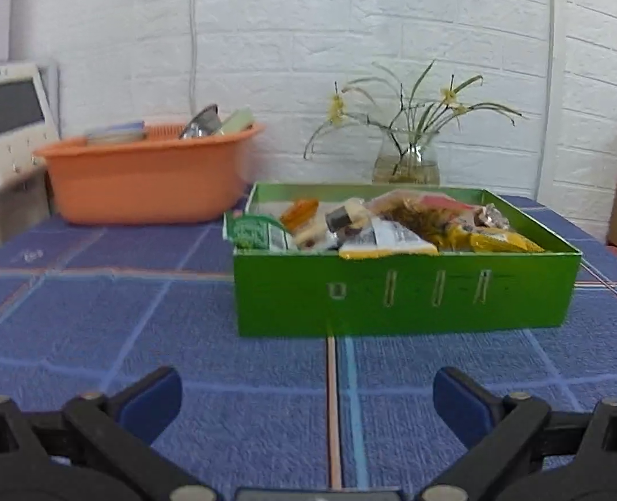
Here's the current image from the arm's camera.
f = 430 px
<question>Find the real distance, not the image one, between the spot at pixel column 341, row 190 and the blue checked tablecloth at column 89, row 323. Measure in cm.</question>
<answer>roughly 30.2 centimetres</answer>
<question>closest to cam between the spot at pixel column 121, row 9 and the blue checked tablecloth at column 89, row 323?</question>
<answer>The blue checked tablecloth at column 89, row 323 is closer to the camera.</answer>
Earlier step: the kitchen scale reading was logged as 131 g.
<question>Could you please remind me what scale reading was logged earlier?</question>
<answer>131 g.</answer>
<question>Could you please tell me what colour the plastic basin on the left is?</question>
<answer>The plastic basin is orange.</answer>
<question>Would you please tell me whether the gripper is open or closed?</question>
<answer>The gripper is open.</answer>
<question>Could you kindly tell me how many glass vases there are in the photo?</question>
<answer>One glass vase.</answer>
